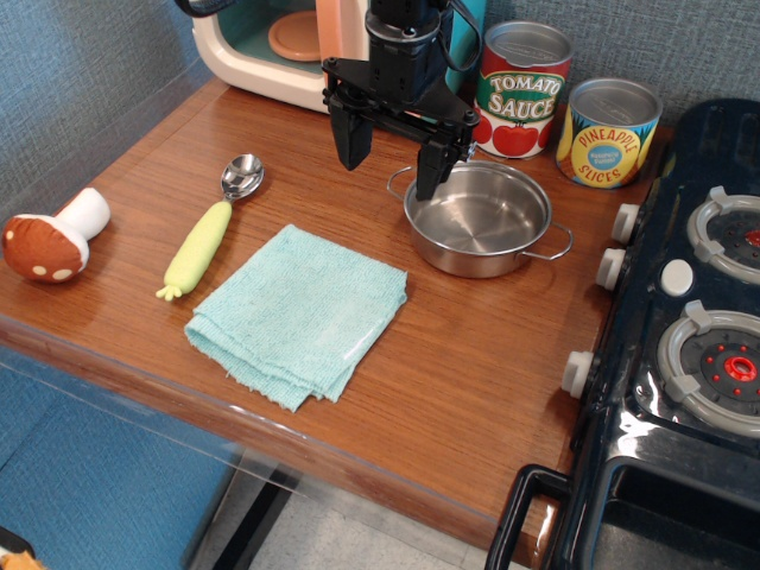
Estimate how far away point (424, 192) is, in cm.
44.3
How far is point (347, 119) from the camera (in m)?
0.434
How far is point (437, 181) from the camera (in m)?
0.430
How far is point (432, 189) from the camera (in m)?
0.437
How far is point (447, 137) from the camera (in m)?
0.411
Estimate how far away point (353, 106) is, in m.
0.433
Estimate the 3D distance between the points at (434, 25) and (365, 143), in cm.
10.8
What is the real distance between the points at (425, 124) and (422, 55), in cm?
4.7
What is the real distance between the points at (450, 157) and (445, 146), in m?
0.017
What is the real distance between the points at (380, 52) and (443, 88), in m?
0.047
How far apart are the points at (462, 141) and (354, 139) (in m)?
0.075
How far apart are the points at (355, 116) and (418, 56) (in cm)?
6.5
